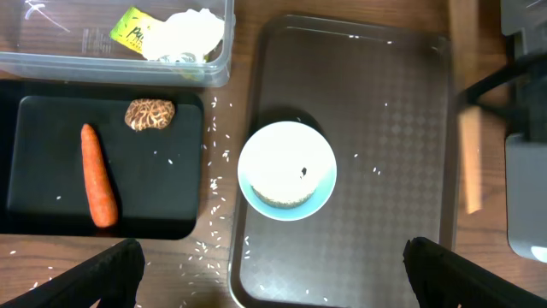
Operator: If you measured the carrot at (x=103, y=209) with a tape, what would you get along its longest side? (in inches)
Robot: close to 5.2 inches
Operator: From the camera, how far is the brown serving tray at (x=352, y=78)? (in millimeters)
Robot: 397 millimeters from the camera.
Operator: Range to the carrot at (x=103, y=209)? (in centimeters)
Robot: Roughly 34.4 centimeters from the viewpoint.
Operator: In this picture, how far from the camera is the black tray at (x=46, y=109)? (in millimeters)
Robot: 373 millimeters or so.
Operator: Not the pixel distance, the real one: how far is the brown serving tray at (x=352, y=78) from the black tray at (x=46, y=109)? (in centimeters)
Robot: About 42.5 centimeters.
